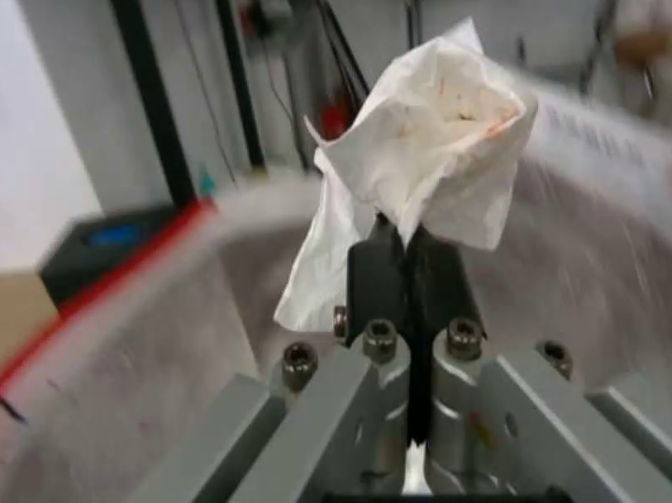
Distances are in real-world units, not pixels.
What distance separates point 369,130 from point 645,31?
6.110 ft

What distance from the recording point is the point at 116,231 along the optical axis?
75.2 centimetres

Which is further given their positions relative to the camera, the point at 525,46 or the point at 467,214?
the point at 525,46

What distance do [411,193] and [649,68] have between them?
173.6 cm

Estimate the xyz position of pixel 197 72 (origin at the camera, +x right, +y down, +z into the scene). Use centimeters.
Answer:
(-40.1, -39.4, 119.2)

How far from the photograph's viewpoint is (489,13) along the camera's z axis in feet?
8.464

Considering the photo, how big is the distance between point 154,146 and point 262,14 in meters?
1.184

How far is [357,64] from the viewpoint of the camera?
2713 mm

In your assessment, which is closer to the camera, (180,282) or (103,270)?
(180,282)

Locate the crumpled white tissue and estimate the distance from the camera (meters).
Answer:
(426, 141), 0.136 meters

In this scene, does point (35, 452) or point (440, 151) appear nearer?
point (440, 151)

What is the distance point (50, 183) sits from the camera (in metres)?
0.814

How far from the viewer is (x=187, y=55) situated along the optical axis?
1.138 m

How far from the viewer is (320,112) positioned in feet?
9.270

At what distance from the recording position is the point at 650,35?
1401 millimetres

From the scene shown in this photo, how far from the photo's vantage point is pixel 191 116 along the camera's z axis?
1166 millimetres

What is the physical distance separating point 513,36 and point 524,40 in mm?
79

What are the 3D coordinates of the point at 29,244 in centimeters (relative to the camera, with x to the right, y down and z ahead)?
(-63.6, -1.1, 87.7)
